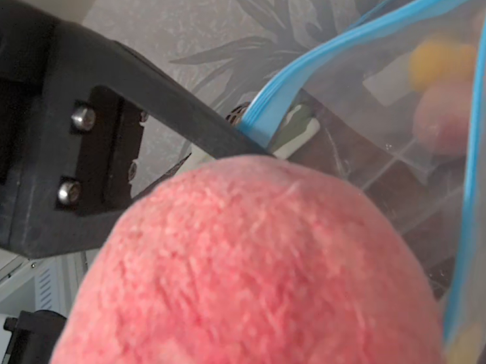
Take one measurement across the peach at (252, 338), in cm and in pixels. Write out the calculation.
True size: about 6.2 cm
Edge pixels: (60, 338), (441, 338)
Size in pixels = 441 - 60 = 381 px
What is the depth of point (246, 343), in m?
0.063
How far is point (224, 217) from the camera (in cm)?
7.2
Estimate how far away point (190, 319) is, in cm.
6.5
